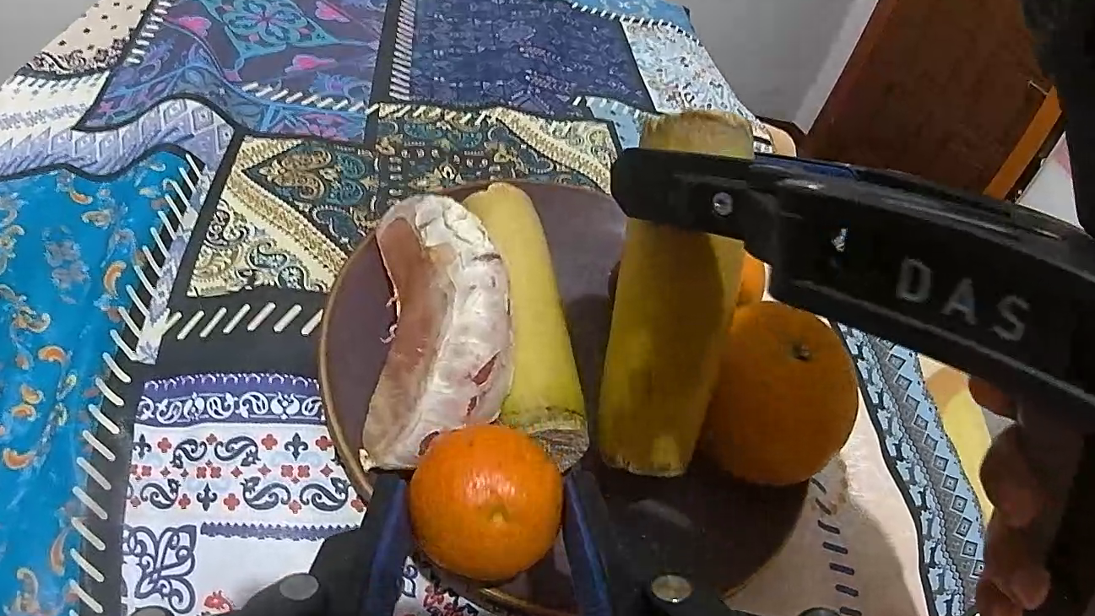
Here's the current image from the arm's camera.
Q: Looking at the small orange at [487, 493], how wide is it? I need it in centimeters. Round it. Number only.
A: 4
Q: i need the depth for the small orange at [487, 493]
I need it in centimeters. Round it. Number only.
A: 11
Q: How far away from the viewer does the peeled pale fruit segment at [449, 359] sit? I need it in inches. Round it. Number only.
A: 5
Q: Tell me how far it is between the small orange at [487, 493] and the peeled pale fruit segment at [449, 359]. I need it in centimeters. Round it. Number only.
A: 4
